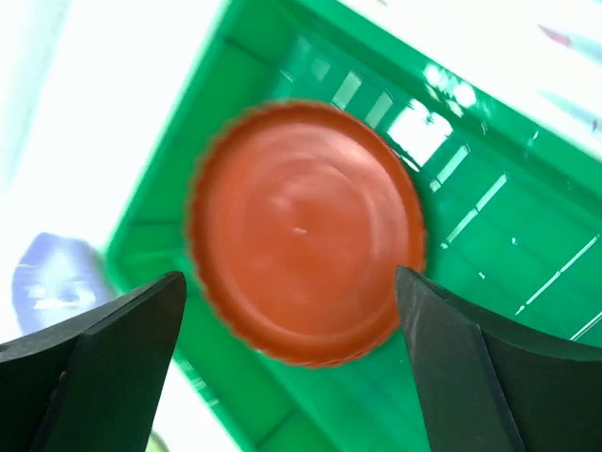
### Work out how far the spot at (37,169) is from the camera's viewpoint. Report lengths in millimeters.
440 millimeters.

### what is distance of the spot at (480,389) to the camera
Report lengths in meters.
0.078 meters.

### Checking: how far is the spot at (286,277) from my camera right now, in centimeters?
27.0 centimeters.

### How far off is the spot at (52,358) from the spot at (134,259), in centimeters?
24.2 centimeters.

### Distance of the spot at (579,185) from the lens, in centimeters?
15.0 centimeters.

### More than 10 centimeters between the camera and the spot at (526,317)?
Yes.

